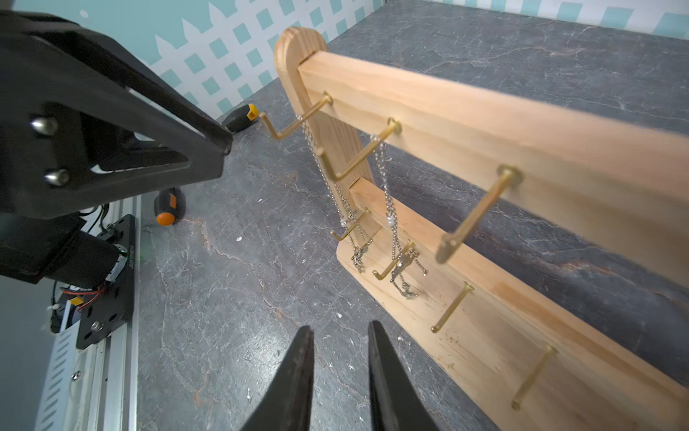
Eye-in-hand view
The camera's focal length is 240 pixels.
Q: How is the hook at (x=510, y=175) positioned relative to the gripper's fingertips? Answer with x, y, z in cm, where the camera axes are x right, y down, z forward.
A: [4.7, -5.9, -2.8]
